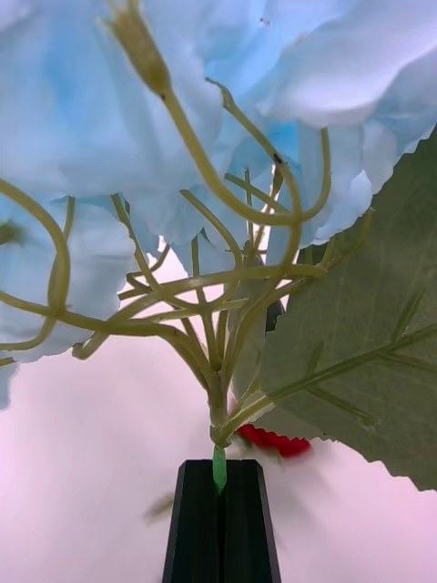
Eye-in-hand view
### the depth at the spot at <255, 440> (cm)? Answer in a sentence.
Along the camera's viewing axis, the spot at <255, 440> is 34.5 centimeters out.

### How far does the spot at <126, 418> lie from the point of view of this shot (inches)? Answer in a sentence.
Along the camera's viewing axis, the spot at <126, 418> is 17.8 inches out.

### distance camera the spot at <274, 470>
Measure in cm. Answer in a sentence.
Looking through the camera, the spot at <274, 470> is about 34.2 centimeters away.

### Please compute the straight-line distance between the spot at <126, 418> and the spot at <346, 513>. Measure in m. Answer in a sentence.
A straight line from the spot at <126, 418> to the spot at <346, 513> would be 0.272 meters long.

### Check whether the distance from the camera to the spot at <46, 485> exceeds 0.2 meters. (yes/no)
yes

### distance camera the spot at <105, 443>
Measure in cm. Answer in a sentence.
The distance between the lens and the spot at <105, 443> is 44.8 centimeters.

